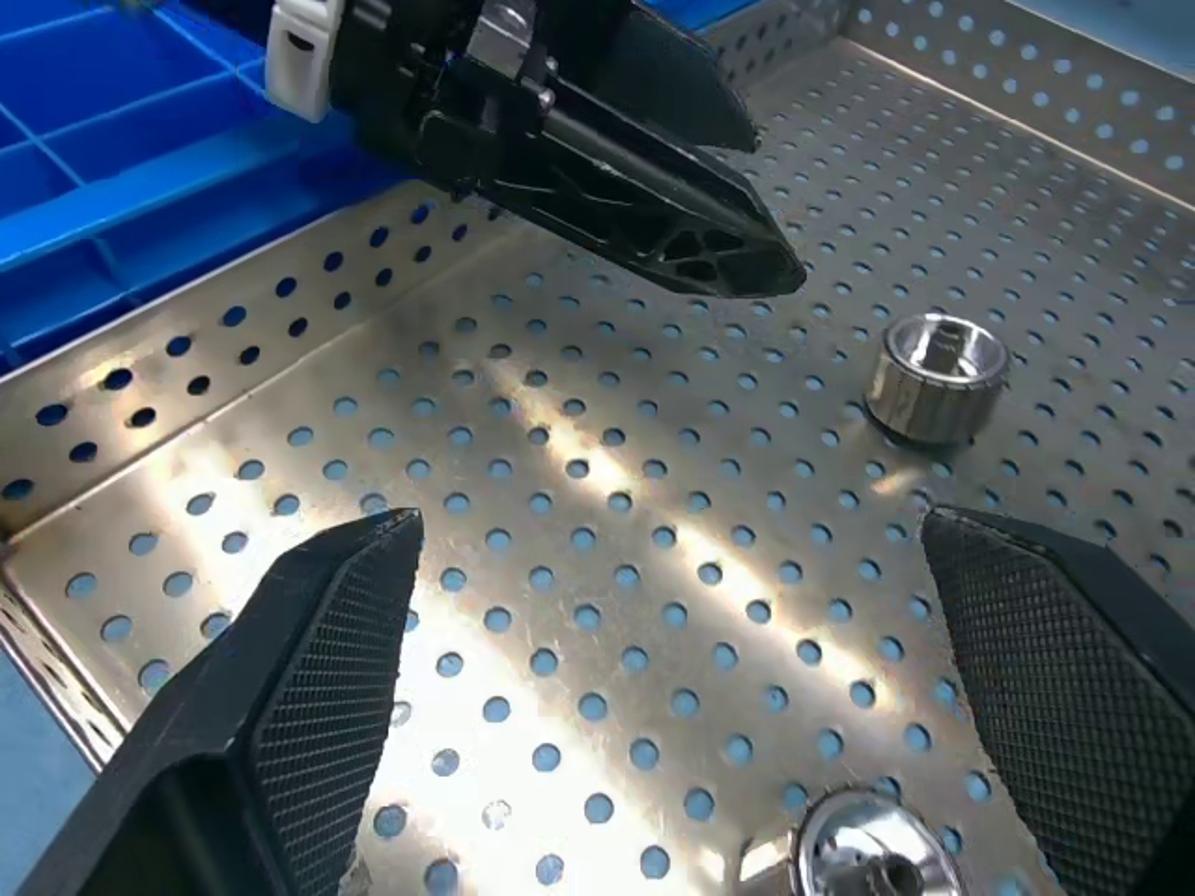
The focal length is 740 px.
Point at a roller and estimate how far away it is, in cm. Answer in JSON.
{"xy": [934, 378], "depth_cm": 20.9}
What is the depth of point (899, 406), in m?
0.218
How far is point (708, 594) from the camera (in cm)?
18.9
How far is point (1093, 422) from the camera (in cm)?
24.4
